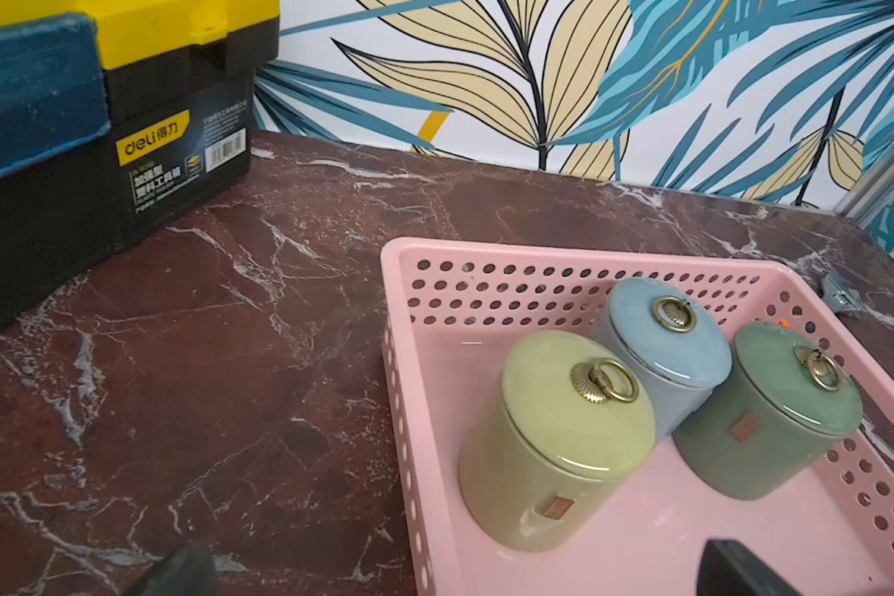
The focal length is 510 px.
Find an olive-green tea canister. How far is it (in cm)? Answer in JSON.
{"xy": [560, 438], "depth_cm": 23.0}
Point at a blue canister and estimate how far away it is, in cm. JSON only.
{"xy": [651, 327], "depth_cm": 29.6}
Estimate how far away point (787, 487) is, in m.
0.36
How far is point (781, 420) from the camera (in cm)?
29.7
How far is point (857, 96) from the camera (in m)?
0.67
